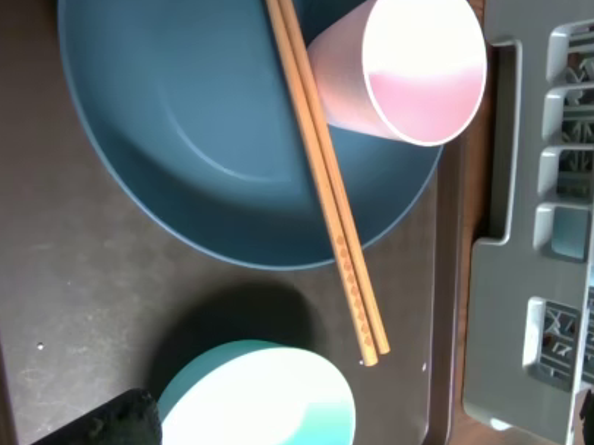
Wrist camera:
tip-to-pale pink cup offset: Right by 1.7 cm, up by 5.0 cm and forward by 20.1 cm.
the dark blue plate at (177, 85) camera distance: 24.2 cm.
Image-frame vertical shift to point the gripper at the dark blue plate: Up.
